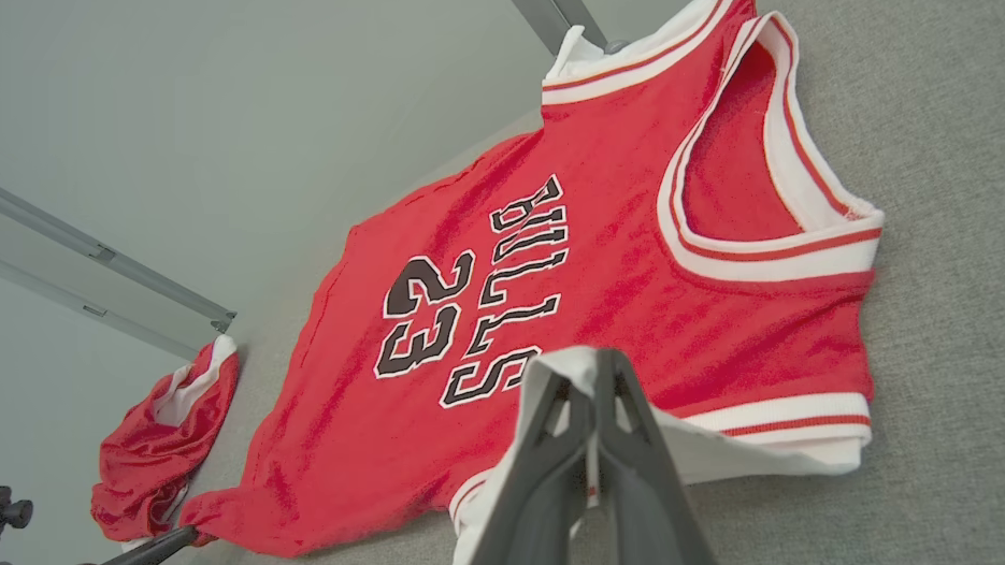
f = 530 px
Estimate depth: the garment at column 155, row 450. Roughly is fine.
Approximately 18 inches

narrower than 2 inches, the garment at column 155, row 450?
No

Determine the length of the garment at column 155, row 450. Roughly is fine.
Approximately 8 inches

